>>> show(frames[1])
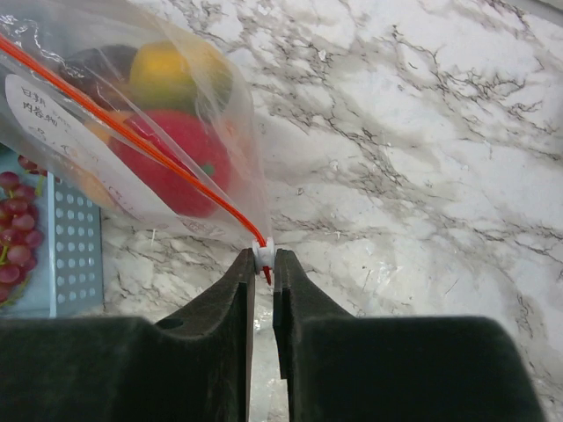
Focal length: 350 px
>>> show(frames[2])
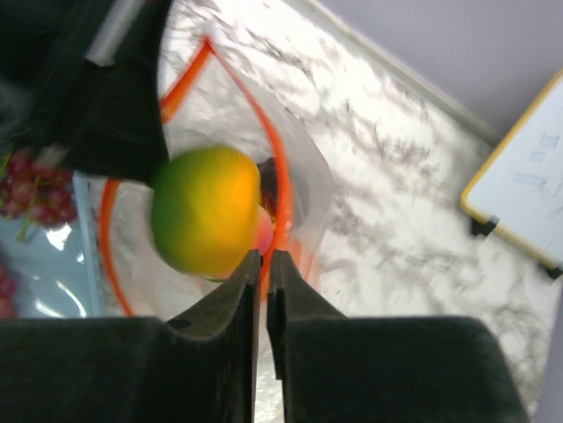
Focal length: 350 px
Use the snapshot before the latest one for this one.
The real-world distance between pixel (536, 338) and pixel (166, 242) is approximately 37.7 cm.
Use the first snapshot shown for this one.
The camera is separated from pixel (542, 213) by 33.9 cm.
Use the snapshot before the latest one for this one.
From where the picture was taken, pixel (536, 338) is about 32.8 cm away.
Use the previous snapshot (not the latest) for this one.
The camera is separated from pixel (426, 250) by 34.3 cm.
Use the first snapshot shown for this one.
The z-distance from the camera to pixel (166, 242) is 36.3 cm.
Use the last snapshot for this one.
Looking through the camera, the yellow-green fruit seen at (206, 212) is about 17.4 cm away.
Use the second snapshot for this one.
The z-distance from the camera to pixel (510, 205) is 48.7 cm.
